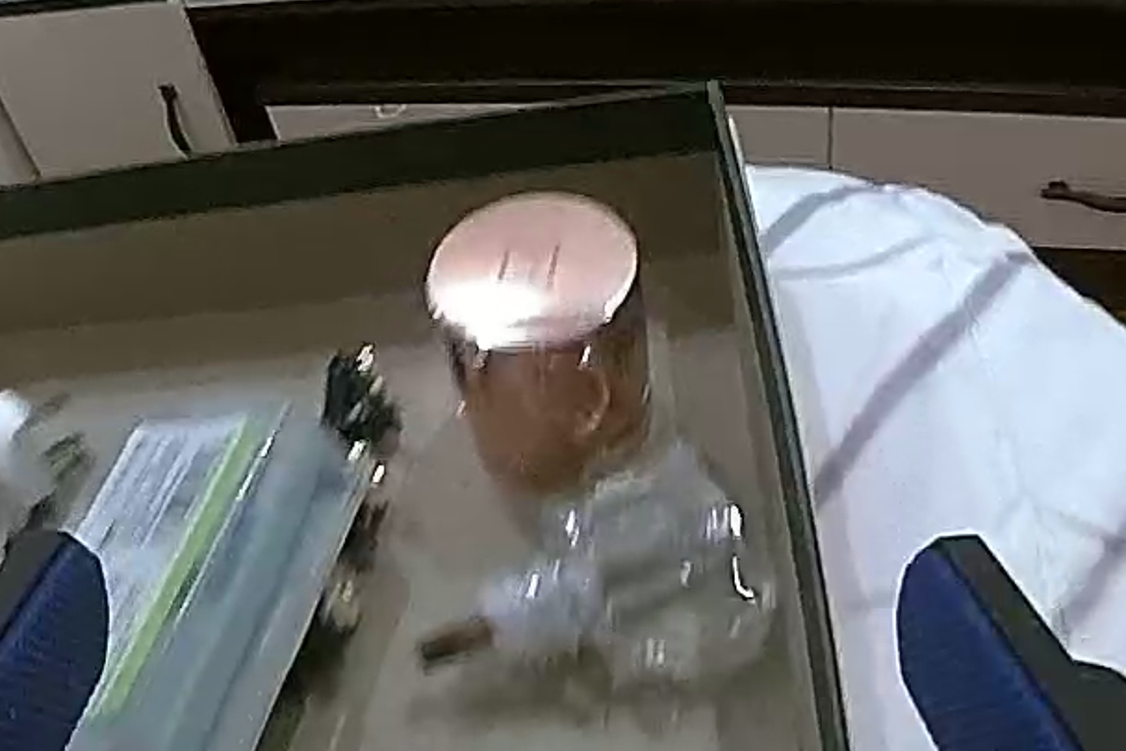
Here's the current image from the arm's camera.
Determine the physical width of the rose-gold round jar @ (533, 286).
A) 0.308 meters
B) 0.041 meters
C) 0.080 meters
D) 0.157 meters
B)
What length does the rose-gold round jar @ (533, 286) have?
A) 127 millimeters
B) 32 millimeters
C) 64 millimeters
C)
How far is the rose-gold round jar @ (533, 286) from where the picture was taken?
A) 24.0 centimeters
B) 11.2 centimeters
A)
